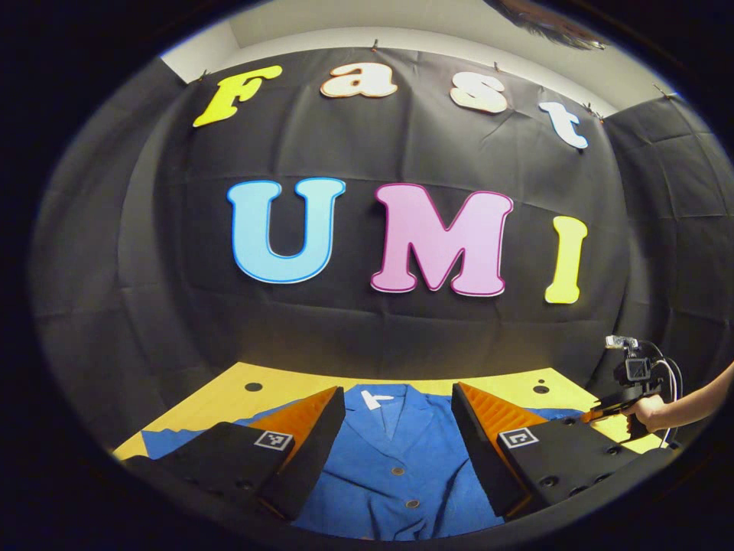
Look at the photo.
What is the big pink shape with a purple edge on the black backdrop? A letter M
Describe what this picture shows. A fisheye view from a gripper shows a blue garment with buttons on a yellow table, a black cloth backdrop with colourful letters reading "Fast UMI", and a hand holding another device on the right.
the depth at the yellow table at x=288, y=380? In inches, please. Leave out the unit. 24.3
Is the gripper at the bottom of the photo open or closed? The gripper is open, with a wide gap between its two fingers.
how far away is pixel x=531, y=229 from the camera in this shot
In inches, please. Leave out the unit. 22.8
